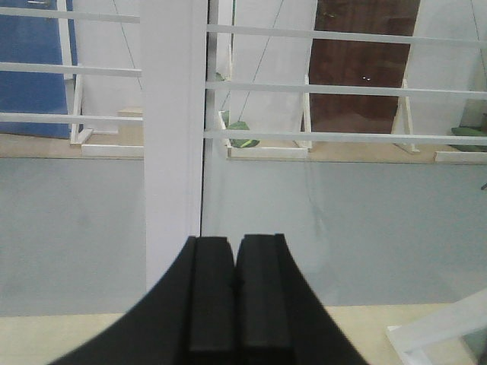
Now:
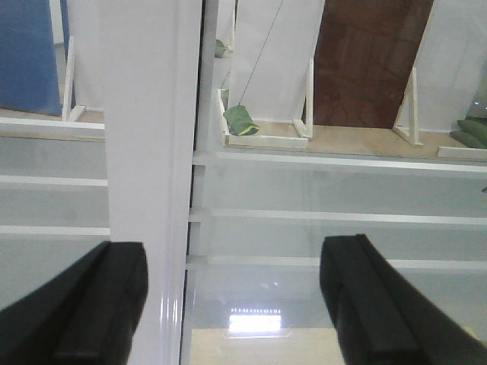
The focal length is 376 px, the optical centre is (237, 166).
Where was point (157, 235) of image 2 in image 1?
[182, 96]
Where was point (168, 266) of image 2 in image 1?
[192, 128]
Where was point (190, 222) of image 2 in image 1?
[209, 91]
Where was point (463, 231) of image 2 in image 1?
[439, 99]
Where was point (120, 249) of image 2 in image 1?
on the gripper
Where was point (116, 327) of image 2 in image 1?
on the gripper
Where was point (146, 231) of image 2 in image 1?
[174, 92]
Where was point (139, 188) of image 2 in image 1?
[169, 49]
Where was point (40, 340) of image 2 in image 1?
on the gripper
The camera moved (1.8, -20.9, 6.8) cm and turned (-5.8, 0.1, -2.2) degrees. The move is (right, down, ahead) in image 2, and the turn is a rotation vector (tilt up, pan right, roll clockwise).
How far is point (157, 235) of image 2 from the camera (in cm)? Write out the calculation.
Same point in image 1: (182, 96)
Lens distortion: small
Corrected for the turn = (182, 96) rotated by (5.8, -0.1, 2.2) degrees = (183, 54)
Disparity in y = 54 - 235 = -181 px
Pixels from centre = 54 - 166 = -112 px
Depth = (focal length * move down - pixels from centre * move ahead) / disparity = (376 * (-20.9) - (-112) * 6.8) / (-181) = (-7858.4 - (-761.6)) / (-181) = -7096.8 / (-181) = 39.2 cm
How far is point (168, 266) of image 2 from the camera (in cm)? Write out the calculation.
Same point in image 1: (192, 128)
Lens distortion: small
Corrected for the turn = (192, 128) rotated by (5.8, -0.1, 2.2) degrees = (193, 87)
Disparity in y = 87 - 266 = -179 px
Pixels from centre = 87 - 166 = -79 px
Depth = (focal length * move down - pixels from centre * move ahead) / disparity = (376 * (-20.9) - (-79) * 6.8) / (-179) = (-7858.4 - (-537.2)) / (-179) = -7321.2 / (-179) = 40.9 cm
